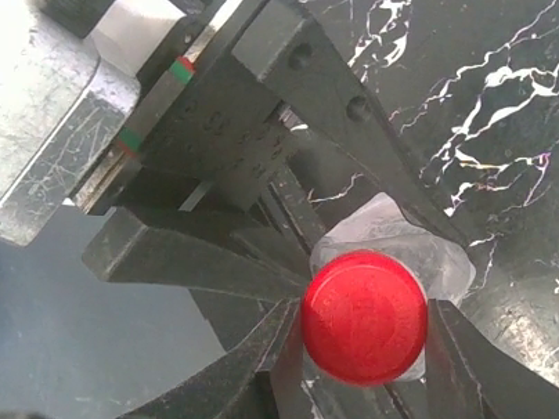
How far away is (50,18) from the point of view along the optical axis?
11.6 cm

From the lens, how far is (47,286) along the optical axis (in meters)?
0.700

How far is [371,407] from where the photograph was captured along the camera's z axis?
475 millimetres

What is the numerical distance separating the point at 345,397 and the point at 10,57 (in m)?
0.430

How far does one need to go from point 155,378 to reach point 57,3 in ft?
1.749

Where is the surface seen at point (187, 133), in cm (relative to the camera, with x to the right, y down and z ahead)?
(-2.6, -2.2, 18.2)

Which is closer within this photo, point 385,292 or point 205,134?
point 385,292

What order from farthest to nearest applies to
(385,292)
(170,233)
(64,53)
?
(170,233) → (385,292) → (64,53)

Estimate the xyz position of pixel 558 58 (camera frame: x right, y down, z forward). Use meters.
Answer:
(0.201, -0.109, 0.410)

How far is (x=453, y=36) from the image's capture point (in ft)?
1.497

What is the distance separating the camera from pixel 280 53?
15.9cm

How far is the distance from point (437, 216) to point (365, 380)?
0.096 metres

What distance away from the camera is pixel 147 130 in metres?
0.171

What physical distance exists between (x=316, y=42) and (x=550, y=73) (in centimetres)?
31.5

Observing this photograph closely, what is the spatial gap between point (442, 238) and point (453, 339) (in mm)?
119

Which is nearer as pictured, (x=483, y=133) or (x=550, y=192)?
(x=550, y=192)

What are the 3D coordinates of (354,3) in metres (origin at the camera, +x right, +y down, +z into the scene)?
(0.065, -0.174, 0.508)

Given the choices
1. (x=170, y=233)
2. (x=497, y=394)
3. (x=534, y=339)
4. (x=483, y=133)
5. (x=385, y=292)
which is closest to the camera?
(x=497, y=394)

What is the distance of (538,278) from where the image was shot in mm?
407

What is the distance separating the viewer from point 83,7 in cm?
11.7

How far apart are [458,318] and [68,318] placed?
623mm

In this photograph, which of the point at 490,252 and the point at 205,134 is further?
the point at 490,252

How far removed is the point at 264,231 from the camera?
9.28 inches
